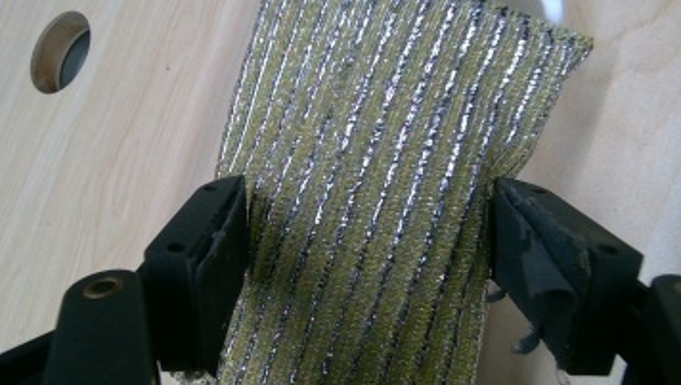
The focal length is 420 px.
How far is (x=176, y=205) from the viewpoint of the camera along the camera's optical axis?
175 mm

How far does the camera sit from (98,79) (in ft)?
0.69

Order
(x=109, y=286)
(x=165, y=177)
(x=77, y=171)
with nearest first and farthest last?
(x=109, y=286)
(x=165, y=177)
(x=77, y=171)

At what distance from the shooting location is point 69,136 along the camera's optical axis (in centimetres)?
21.0

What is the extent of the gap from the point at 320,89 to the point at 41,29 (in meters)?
0.23

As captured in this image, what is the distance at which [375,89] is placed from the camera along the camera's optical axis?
9.1 centimetres

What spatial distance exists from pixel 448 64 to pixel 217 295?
0.07m

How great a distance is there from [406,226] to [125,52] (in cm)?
18.8

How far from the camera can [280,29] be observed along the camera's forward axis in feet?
0.32

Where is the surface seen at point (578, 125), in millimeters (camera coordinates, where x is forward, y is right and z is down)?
(124, 71, -20)

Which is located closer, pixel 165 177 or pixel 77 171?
pixel 165 177

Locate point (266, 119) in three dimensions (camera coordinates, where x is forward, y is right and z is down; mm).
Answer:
(106, -19, -19)

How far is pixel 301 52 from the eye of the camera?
0.10 m

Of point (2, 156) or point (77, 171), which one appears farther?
point (2, 156)

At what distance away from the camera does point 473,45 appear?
0.10m

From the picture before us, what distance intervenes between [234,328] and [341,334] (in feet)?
0.09

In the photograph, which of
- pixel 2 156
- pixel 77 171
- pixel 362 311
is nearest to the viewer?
pixel 362 311

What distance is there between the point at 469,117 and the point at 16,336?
231 mm

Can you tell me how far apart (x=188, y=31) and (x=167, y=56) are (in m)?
0.02

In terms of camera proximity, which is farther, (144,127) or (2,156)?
(2,156)

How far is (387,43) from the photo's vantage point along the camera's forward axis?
0.10 meters

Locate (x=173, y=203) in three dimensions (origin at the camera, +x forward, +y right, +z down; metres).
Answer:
(0.176, -0.072, 0.005)

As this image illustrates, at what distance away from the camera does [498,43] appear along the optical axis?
98 millimetres
